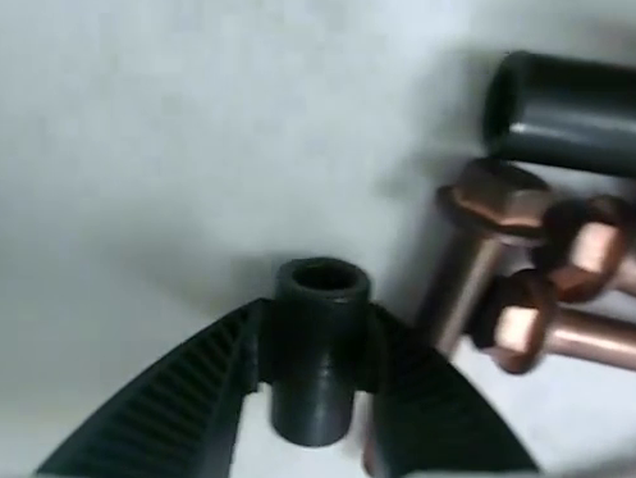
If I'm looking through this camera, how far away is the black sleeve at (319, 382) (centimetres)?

12.3

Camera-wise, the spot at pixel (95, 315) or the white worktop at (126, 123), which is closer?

white worktop at (126, 123)

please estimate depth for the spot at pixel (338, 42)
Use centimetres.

10.7

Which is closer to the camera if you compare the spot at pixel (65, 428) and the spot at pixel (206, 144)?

spot at pixel (206, 144)

